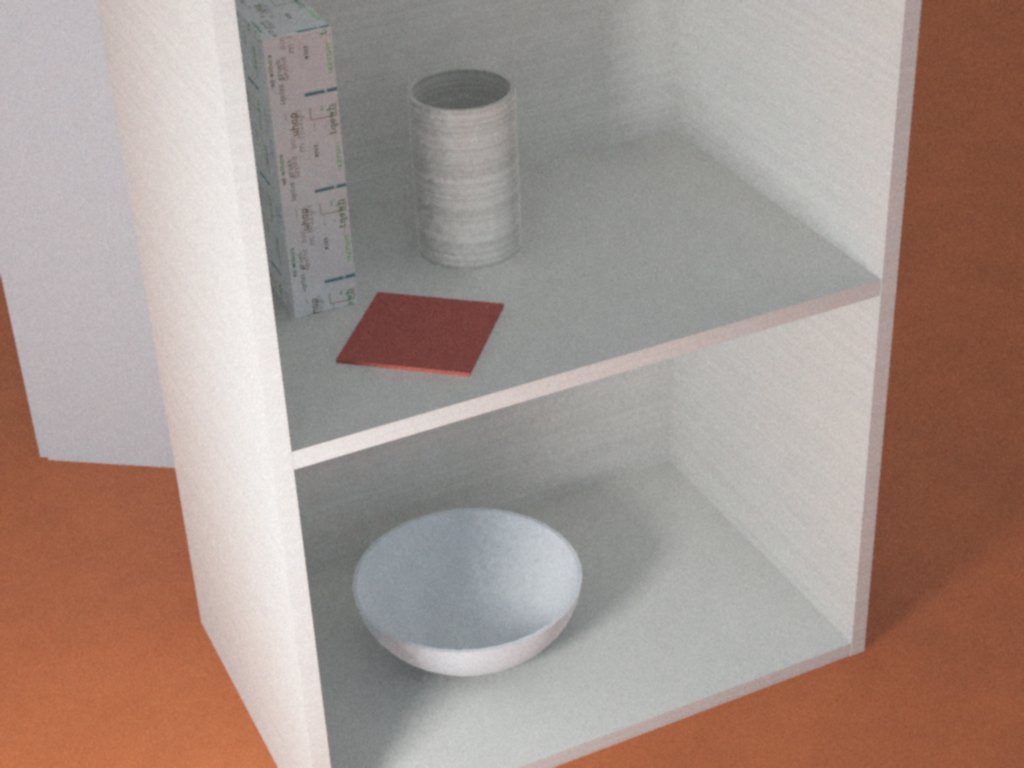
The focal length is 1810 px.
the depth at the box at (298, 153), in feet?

3.4 feet.

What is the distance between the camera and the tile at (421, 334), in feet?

3.5 feet.

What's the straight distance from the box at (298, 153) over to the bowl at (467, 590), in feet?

1.3 feet.

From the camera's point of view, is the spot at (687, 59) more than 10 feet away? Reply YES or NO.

NO.

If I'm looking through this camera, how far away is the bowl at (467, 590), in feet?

4.4 feet.

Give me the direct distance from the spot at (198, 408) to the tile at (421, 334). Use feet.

0.5 feet.

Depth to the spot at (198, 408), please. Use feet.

3.7 feet.

